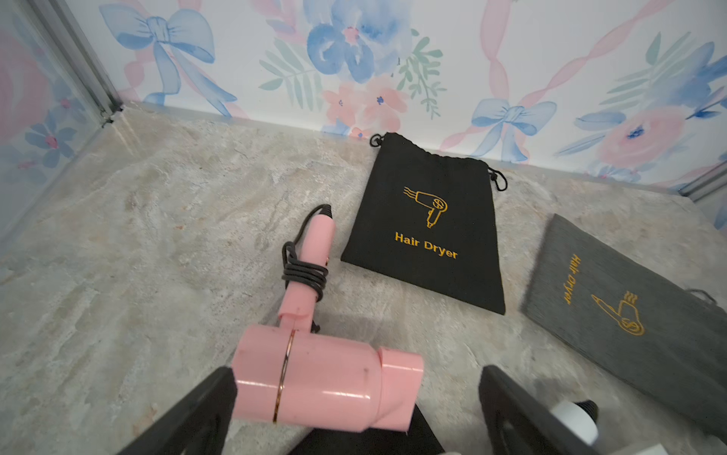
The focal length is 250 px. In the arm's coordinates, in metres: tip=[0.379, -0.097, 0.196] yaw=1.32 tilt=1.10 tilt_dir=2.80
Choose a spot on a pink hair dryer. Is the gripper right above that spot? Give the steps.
Pink hair dryer: pixel (309, 380)
Spot straight below the gripper: (330, 402)
Error right in the picture ≈ -0.018 m
Error up in the picture ≈ 0.014 m
Picture right, in the arm's axes = (cos(yaw), sin(yaw)) = (cos(1.32), sin(1.32)) = (0.248, 0.969)
Picture up, in the arm's axes = (-sin(yaw), cos(yaw)) = (-0.969, 0.248)
Move = error right × picture right + error up × picture up = -0.018 × (0.248, 0.969) + 0.014 × (-0.969, 0.248) = (-0.018, -0.014) m
Goal = tip + move = (0.379, -0.097) + (-0.018, -0.014) = (0.361, -0.111) m
Length of the move = √((-0.018)² + (-0.014)²) = 0.023 m
Lined up (within 0.02 m)? 0.023 ≥ 0.02, so no
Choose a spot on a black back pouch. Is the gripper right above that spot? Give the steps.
Black back pouch: pixel (422, 237)
Spot straight below the gripper: (330, 402)
Error right in the picture ≈ 0.122 m
Error up in the picture ≈ 0.187 m
Picture right, in the arm's axes = (cos(yaw), sin(yaw)) = (cos(1.32), sin(1.32)) = (0.248, 0.969)
Picture up, in the arm's axes = (-sin(yaw), cos(yaw)) = (-0.969, 0.248)
Move = error right × picture right + error up × picture up = 0.122 × (0.248, 0.969) + 0.187 × (-0.969, 0.248) = (-0.151, 0.165) m
Goal = tip + move = (0.379, -0.097) + (-0.151, 0.165) = (0.228, 0.068) m
Length of the move = √((-0.151)² + 0.165²) = 0.224 m
Lined up (within 0.02 m)? 0.224 ≥ 0.02, so no
